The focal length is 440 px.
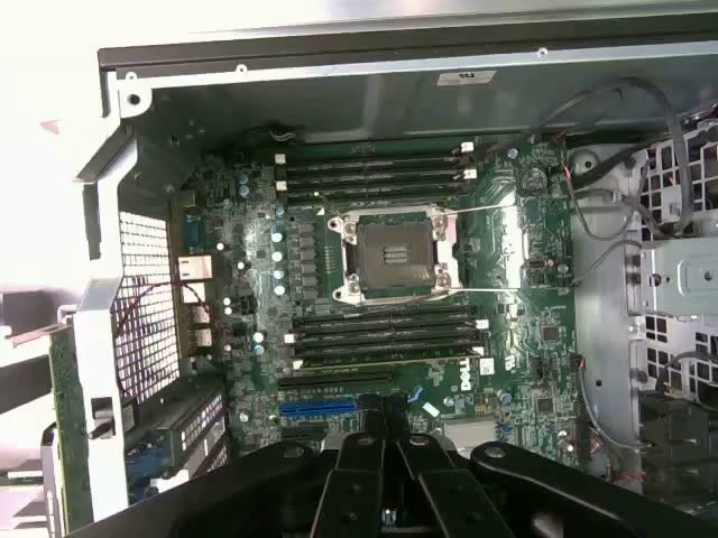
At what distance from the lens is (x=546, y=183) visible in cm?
34.8

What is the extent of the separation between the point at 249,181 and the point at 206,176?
0.111 ft

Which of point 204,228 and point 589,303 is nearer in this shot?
point 204,228

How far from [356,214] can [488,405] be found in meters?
0.187

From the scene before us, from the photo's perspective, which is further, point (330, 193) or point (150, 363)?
point (330, 193)

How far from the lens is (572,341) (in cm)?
35.8

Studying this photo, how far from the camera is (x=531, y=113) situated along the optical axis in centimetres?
30.8

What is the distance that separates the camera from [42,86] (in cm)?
19.7

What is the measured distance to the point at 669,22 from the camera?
204 mm

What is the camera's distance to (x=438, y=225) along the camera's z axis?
34.7 centimetres

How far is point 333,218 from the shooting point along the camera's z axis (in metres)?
0.349

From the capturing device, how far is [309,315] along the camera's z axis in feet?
1.151

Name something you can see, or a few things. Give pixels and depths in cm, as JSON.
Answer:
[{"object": "motherboard", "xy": [505, 337], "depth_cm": 35.6}]

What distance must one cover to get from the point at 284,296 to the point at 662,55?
10.88 inches

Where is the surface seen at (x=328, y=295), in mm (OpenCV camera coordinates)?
(-24, 16, 351)

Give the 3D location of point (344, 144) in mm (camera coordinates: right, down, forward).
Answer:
(-10, -103, 347)

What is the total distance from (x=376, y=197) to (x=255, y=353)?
15.5 cm

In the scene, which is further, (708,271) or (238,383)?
(238,383)
